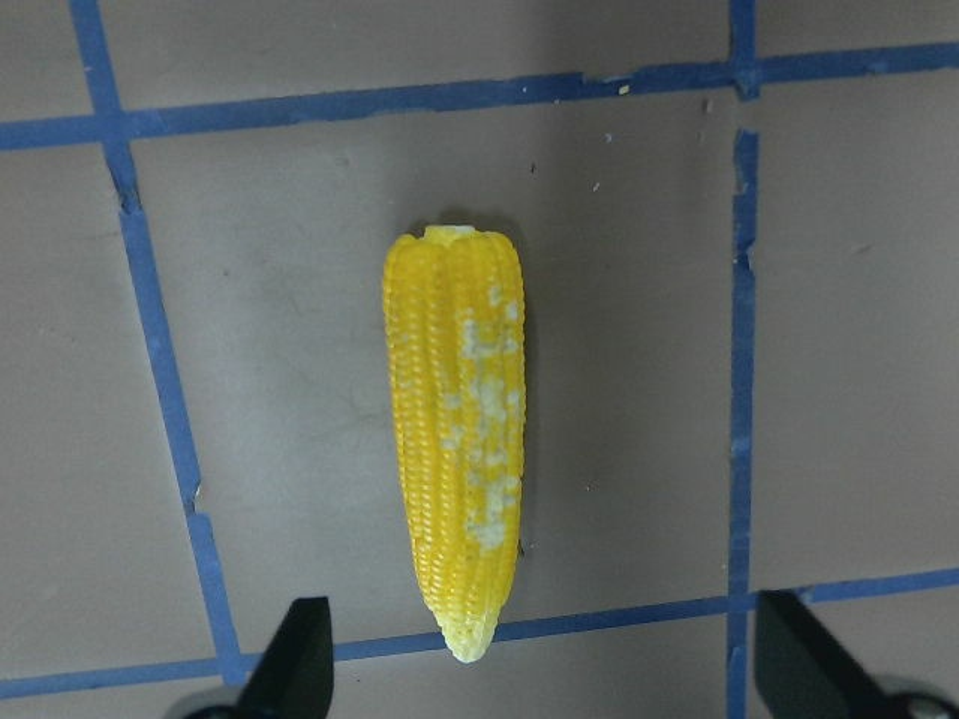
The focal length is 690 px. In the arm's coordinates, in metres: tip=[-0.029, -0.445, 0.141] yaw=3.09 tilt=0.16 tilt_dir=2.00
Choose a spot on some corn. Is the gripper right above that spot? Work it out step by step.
Corn: pixel (451, 283)
Going straight down, the gripper lands at: (499, 455)
Error right in the picture: about -0.015 m
Error up in the picture: about 0.062 m
Picture right, in the arm's axes = (cos(yaw), sin(yaw)) = (cos(3.09), sin(3.09)) = (-0.999, 0.052)
Picture up, in the arm's axes = (-sin(yaw), cos(yaw)) = (-0.052, -0.999)
Move = error right * picture right + error up * picture up = -0.015 * (-0.999, 0.052) + 0.062 * (-0.052, -0.999) = (0.012, -0.063) m
Goal = tip + move = (-0.029, -0.445) + (0.012, -0.063) = (-0.017, -0.508) m
Distance to move = sqrt(0.012^2 + (-0.063)^2) = 0.064 m
Lined up (within 0.02 m)? 0.064 >= 0.02, so no
